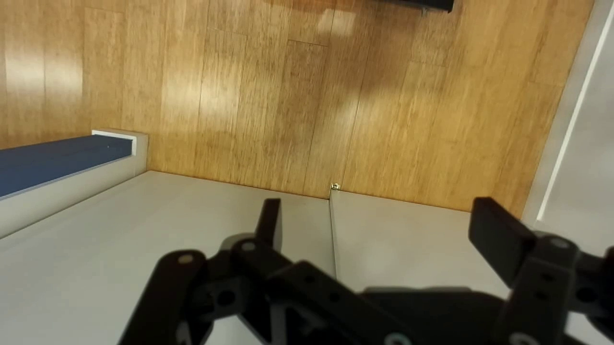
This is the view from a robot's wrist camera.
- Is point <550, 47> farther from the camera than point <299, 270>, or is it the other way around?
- point <550, 47>
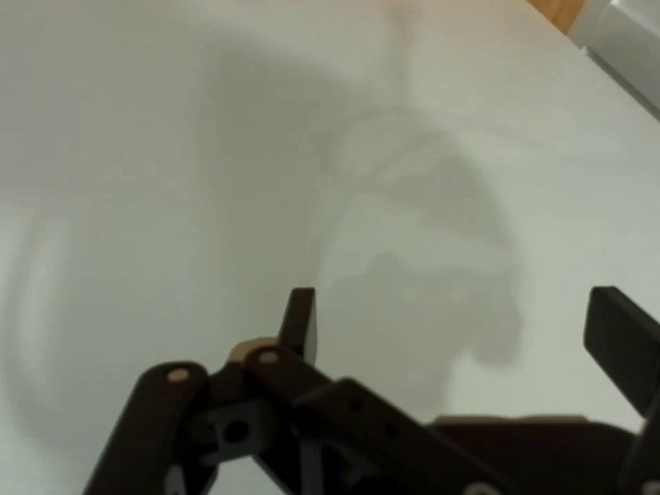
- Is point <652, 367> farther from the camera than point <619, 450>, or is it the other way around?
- point <652, 367>
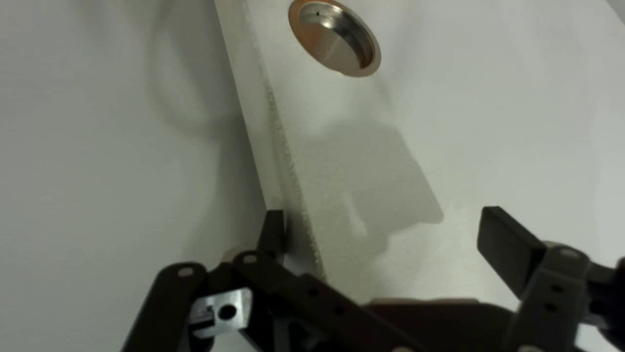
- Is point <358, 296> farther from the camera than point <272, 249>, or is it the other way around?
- point <358, 296>
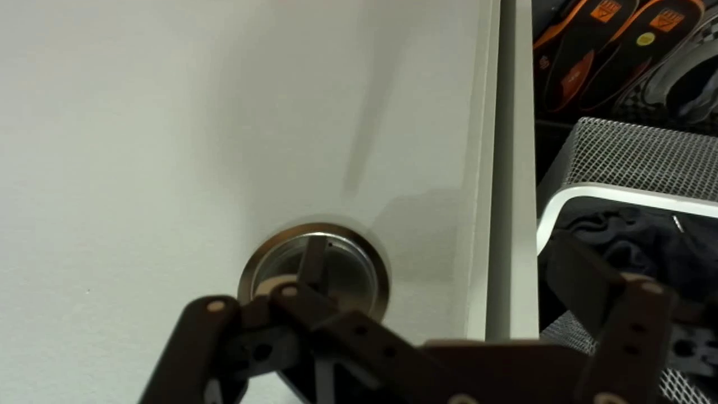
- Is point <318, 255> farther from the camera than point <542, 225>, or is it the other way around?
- point <542, 225>
